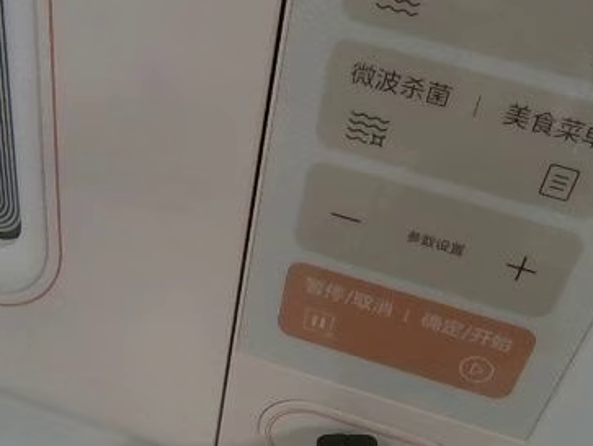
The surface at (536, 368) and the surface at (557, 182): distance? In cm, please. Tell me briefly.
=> Close to 4.8 centimetres.
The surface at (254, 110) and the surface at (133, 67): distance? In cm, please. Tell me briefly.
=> Close to 2.7 centimetres.
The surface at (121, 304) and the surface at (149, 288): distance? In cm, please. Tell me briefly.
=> Close to 1.2 centimetres.
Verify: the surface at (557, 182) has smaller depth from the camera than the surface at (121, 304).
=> Yes.
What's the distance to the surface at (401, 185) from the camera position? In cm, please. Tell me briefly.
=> Somewhere near 13.2 centimetres.
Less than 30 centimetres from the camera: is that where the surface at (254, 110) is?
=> Yes.
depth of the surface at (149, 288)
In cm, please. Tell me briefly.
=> Approximately 16.7 centimetres.
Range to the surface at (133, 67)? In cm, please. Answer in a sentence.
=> Its depth is about 13.6 centimetres.
